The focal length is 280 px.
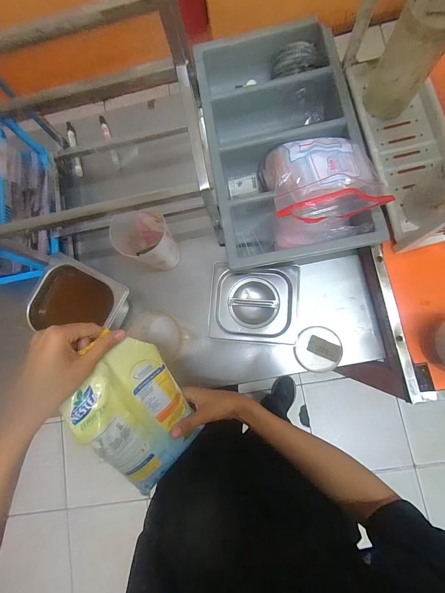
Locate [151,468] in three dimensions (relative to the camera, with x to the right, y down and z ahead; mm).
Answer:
(-92, 225, 371)

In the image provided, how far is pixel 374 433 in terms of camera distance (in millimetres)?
1319

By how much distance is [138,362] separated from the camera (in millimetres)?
360

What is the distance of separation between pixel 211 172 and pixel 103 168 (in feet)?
0.966

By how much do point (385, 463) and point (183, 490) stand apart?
1225 millimetres

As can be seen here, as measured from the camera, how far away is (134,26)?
0.666 m

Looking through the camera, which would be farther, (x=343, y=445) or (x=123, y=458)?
(x=343, y=445)

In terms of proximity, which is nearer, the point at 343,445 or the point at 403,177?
the point at 403,177

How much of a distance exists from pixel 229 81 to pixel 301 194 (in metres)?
0.383

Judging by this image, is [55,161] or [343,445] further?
[343,445]

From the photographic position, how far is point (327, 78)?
1.894 ft

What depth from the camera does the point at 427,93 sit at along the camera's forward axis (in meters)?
0.551

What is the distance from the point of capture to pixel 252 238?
593mm

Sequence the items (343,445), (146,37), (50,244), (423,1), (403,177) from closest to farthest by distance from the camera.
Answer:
(423,1) < (403,177) < (50,244) < (146,37) < (343,445)

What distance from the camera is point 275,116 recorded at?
0.630 m

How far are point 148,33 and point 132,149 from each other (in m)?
0.282

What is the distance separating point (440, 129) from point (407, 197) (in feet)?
0.482

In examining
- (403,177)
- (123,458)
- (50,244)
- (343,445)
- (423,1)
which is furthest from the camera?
(343,445)

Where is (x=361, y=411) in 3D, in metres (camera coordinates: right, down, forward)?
(0.645, 0.535, 1.324)

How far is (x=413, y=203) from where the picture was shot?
523mm

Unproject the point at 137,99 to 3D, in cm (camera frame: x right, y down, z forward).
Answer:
(-20.6, -47.9, 69.1)

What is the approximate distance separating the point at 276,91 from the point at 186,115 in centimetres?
20.6

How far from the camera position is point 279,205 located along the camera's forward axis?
0.471m
